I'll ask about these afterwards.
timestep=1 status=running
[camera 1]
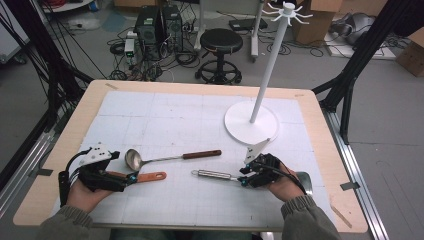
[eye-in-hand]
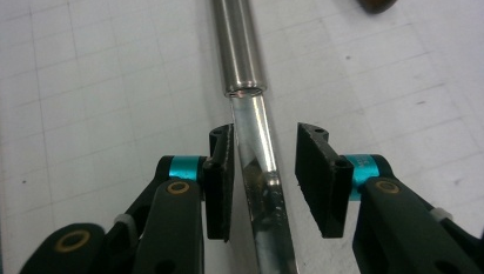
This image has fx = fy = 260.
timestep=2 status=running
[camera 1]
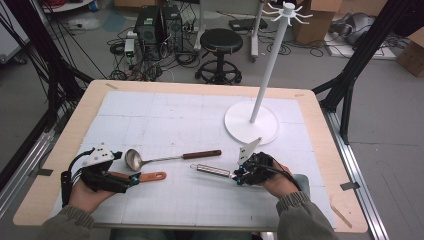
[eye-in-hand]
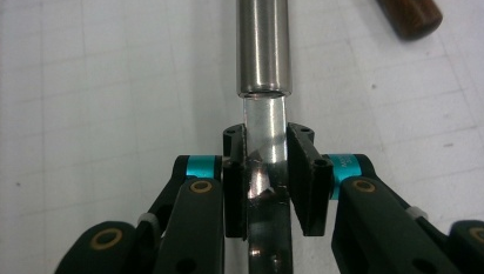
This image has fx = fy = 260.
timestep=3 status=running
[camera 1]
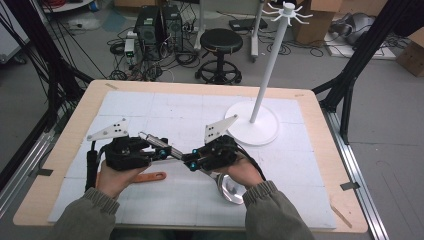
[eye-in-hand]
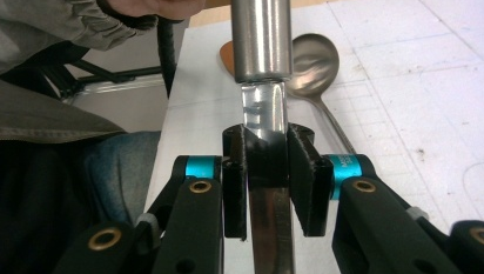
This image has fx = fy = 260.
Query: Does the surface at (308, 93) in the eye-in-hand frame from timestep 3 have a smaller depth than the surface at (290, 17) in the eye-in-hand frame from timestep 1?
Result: No
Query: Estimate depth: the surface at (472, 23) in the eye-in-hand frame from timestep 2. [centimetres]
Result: 13.8cm
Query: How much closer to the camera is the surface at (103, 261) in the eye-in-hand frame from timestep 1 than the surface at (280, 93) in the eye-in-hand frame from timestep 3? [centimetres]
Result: 4.1cm
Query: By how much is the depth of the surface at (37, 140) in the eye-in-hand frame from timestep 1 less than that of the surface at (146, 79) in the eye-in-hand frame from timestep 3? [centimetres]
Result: 136.0cm
